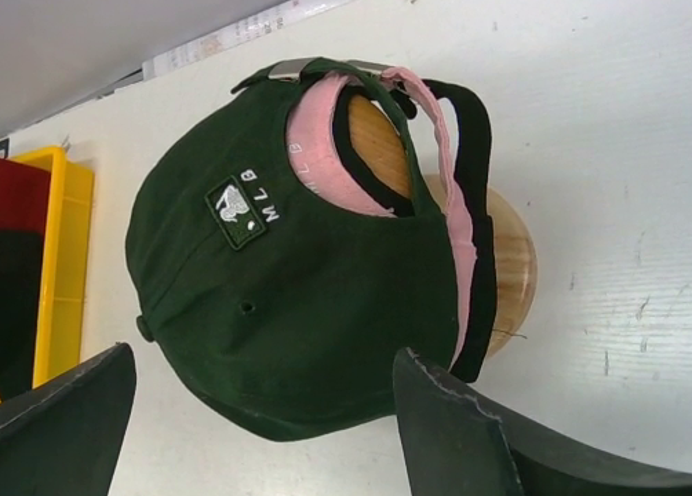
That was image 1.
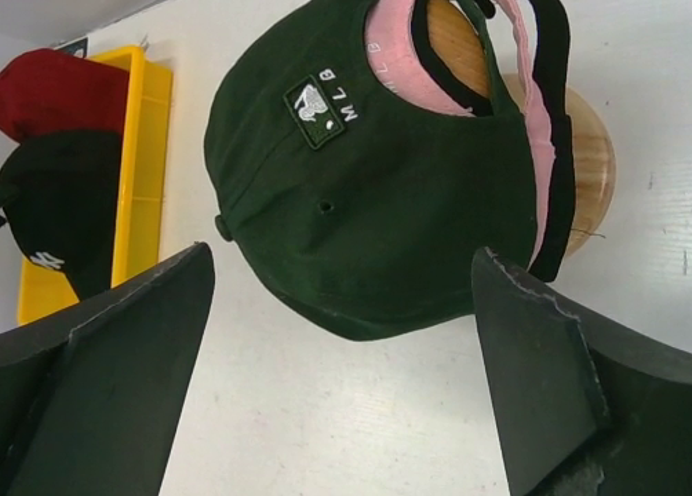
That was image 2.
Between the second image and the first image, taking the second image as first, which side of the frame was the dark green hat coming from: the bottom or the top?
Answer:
The top
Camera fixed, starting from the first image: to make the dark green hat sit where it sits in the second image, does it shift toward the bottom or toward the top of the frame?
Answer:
Toward the top
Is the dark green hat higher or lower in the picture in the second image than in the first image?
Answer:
Higher
